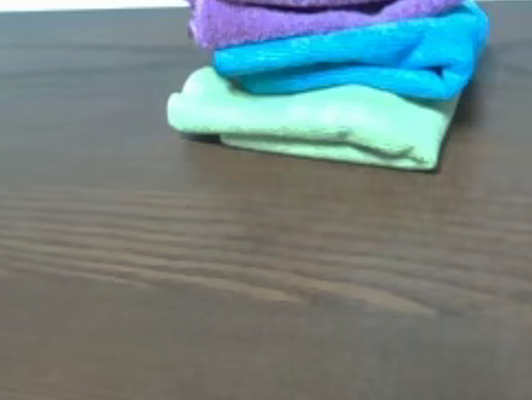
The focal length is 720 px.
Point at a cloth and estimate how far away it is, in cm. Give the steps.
Pixel: (347, 124)
Endpoints: (168, 100), (442, 135)
Apparent size = sqrt((442 - 168)**2 + (135 - 100)**2) = 276 px
Real size ~ 16.1 cm
Depth = focal length * real size / apparent size = 720 * 16.1 / 276 = 42.0 cm
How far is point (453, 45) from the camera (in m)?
0.375
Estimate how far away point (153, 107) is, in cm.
48.8
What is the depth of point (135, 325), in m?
0.335
